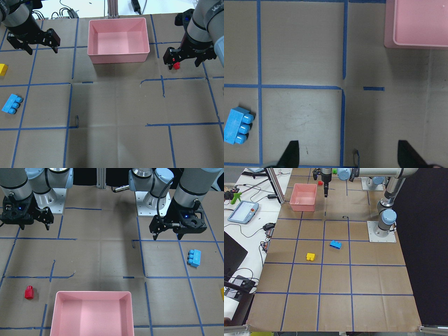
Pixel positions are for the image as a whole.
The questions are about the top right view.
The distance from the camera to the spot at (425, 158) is 479 millimeters.
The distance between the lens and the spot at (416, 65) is 456 millimeters.
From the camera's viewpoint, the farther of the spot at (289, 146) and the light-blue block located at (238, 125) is the light-blue block located at (238, 125).
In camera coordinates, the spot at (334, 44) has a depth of 454 millimeters.
